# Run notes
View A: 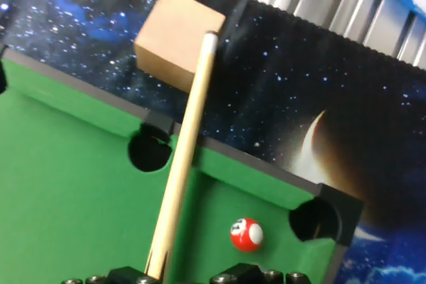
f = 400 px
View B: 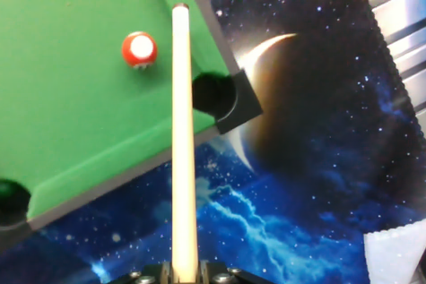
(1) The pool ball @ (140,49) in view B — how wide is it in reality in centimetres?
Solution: 2.4
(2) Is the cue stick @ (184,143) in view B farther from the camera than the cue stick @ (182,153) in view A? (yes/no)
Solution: No
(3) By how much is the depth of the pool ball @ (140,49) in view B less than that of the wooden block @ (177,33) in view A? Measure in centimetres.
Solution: 6.9
